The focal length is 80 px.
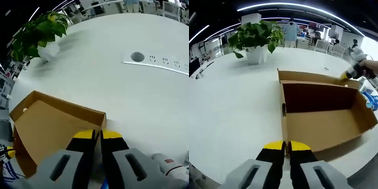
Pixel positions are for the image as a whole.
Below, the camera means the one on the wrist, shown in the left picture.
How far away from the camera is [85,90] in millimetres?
221

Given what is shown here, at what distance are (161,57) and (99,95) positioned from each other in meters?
0.213

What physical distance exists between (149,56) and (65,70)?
11.41 inches

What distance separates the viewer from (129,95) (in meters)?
0.169

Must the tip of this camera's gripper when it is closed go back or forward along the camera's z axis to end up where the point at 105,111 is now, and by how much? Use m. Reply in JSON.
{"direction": "forward", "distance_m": 0.049}

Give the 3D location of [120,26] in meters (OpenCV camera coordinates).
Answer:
(0.130, -0.341, 0.297)

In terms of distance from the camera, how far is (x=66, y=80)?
0.891 ft

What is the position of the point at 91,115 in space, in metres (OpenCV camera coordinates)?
(-0.005, 0.038, 0.146)

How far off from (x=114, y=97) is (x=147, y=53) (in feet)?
0.549

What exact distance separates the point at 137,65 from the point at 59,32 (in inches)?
15.65

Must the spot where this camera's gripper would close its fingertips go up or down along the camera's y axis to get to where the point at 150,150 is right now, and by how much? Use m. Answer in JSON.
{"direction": "down", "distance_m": 0.057}

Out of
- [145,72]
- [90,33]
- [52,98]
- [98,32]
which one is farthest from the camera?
[90,33]

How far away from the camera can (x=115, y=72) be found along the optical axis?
20.6cm

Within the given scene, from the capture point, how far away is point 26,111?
9.59 inches

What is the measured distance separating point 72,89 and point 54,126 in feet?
0.390

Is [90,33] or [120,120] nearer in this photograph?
[120,120]

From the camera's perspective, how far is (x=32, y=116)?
0.222 metres

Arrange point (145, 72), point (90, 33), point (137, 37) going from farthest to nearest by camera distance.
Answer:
point (90, 33)
point (137, 37)
point (145, 72)

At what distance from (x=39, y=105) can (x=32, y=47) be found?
0.246 m

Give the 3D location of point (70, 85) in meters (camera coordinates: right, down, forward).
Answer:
(-0.076, -0.026, 0.252)

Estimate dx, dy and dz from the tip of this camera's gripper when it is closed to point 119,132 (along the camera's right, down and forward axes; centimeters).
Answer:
(3.4, 2.4, 2.0)

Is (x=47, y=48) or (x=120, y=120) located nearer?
(x=120, y=120)

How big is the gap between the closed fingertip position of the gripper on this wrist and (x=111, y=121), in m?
0.041

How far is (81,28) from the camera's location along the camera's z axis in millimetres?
466

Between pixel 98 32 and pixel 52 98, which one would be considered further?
pixel 98 32

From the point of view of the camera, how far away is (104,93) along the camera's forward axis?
196 mm

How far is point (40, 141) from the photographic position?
0.153m
